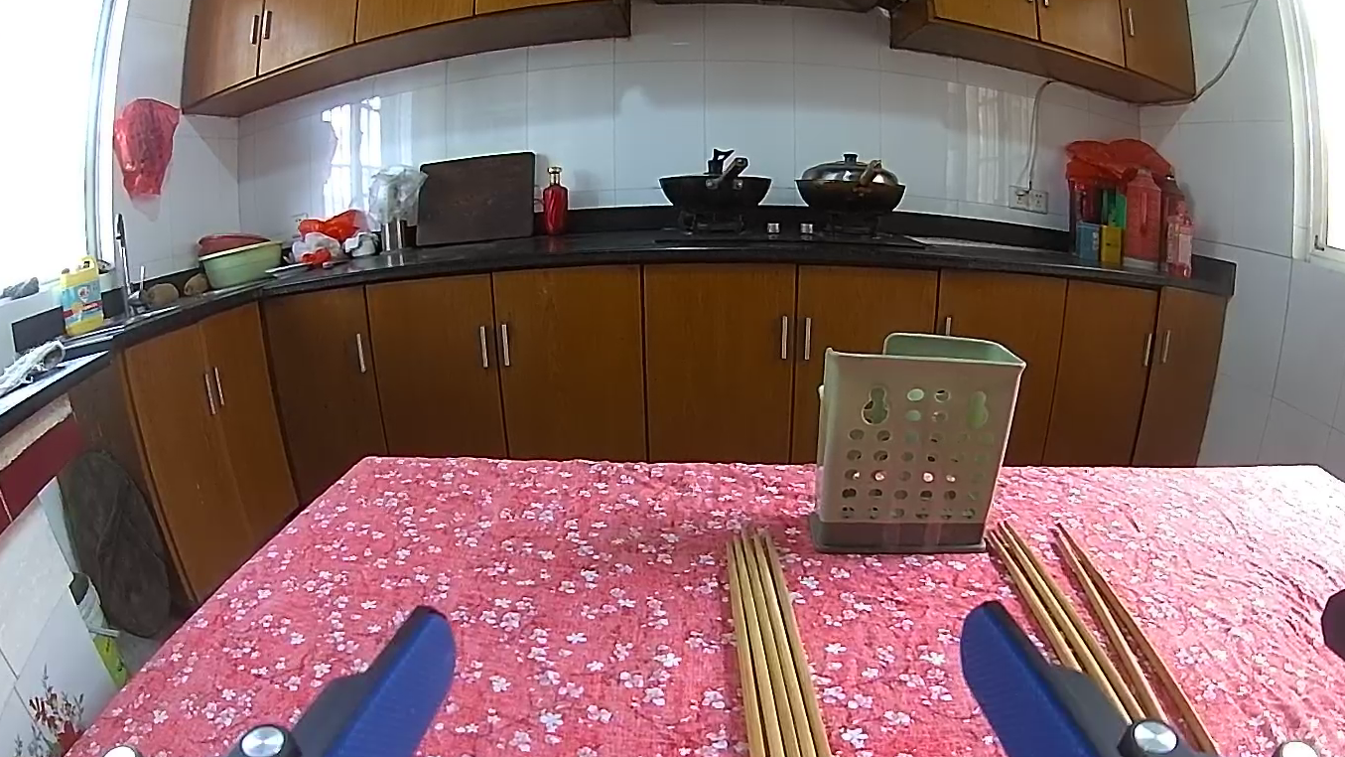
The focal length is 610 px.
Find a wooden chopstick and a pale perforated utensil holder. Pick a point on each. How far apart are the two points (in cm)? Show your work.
Wooden chopstick: pixel (739, 612), depth ~ 34.3 cm
Pale perforated utensil holder: pixel (914, 424), depth ~ 36.9 cm
Difference in the image plane ~ 15.6 cm
Depth difference = 36.9 - 34.3 = 2.6 cm
Distance = sqrt(difference in the image plane**2 + depth difference**2) = sqrt(15.6**2 + 2.6**2) = 15.8 cm
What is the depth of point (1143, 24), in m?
1.286
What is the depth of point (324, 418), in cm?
149.1
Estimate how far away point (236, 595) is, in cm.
31.8
